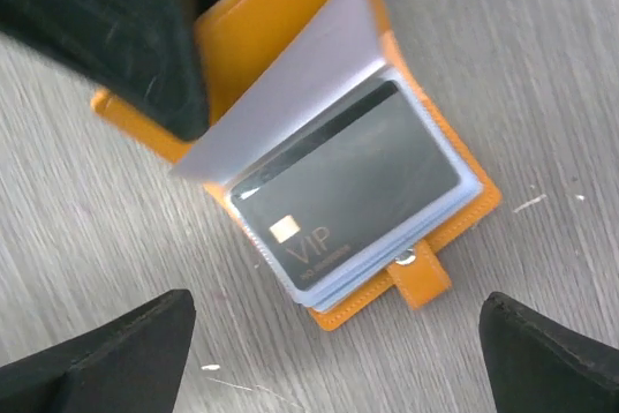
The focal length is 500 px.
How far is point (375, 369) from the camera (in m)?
0.24
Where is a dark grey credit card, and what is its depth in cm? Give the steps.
Position in the image: (363, 170)
Edges: (261, 239), (425, 126)
Size in the image = sqrt((425 - 261)**2 + (239 - 126)**2) = 199 px
Physical size ~ 8.7 cm
Distance from the camera = focal length * physical size / size in the image = 500 * 8.7 / 199 = 21.9 cm
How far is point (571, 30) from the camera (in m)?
0.23
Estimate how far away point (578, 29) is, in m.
0.23
